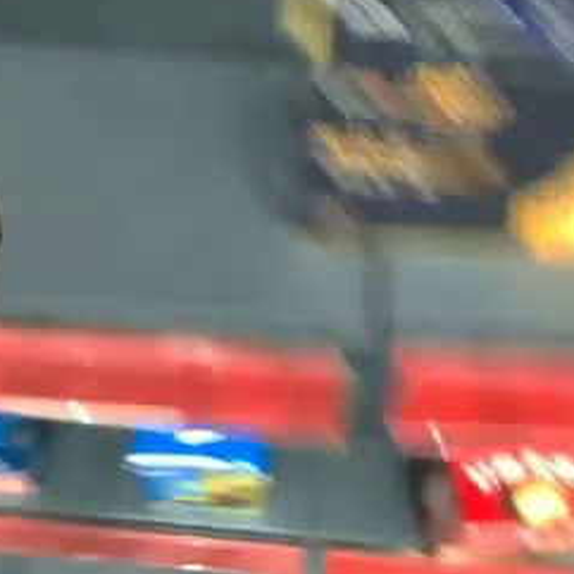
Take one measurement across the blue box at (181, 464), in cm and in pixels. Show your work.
Physical size ≈ 10.4 cm
Edge pixels: (127, 460), (269, 473)
Size in the image = √((269 - 127)² + (473 - 460)²) = 143 px
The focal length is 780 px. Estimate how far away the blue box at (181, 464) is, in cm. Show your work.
Distance from the camera = focal length × physical size / size in the image = 780 × 10.4 / 143 = 56.7 cm
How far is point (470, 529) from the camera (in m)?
0.548
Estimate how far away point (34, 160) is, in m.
0.334
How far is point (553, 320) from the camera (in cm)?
28.9
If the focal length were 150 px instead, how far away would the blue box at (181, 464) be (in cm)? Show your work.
Distance from the camera = focal length × physical size / size in the image = 150 × 10.4 / 143 = 10.9 cm
